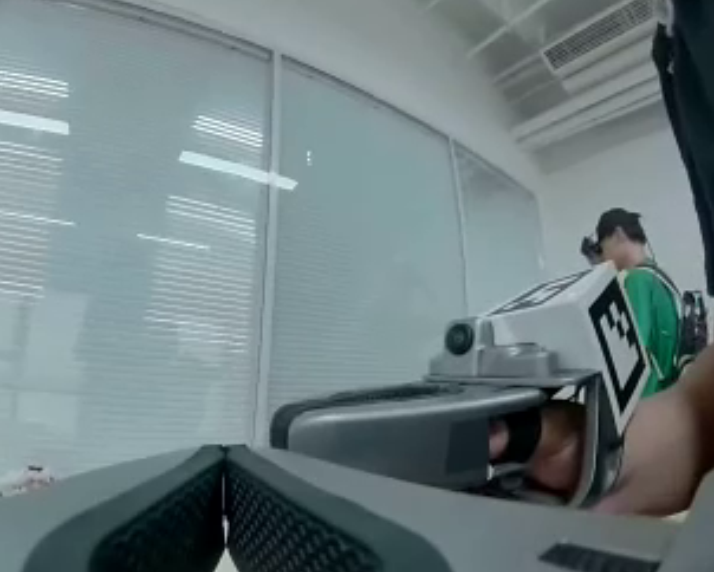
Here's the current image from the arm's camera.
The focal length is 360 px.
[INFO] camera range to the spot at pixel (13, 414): 0.556 m
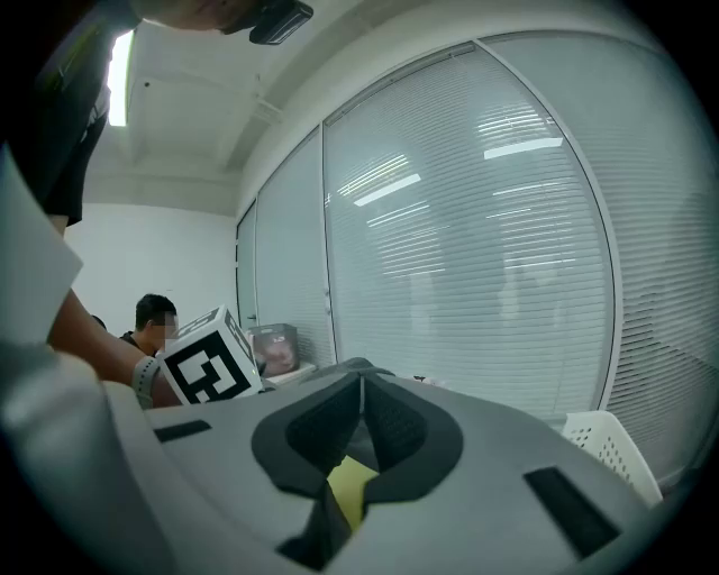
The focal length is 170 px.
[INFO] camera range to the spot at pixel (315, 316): 0.915 m
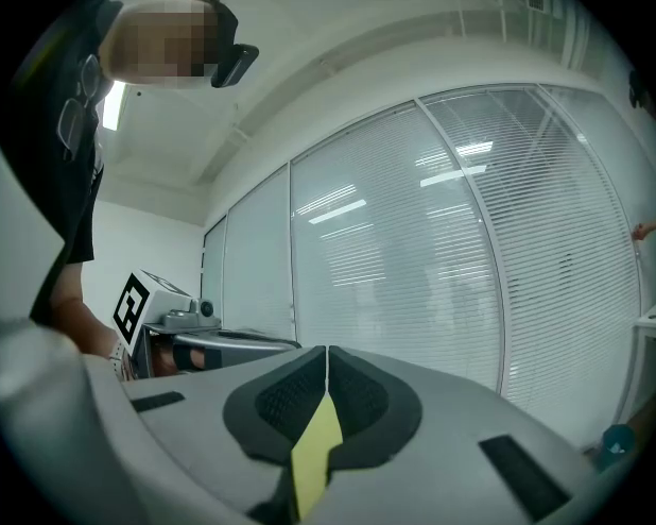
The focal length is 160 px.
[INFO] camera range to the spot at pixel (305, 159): 1.152 m
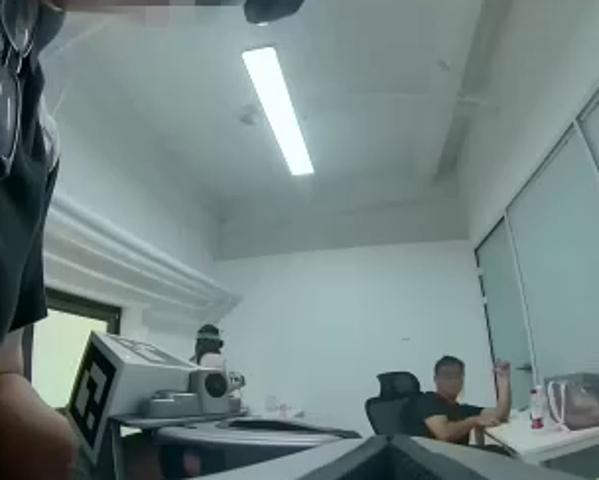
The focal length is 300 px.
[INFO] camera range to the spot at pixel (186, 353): 3.032 m
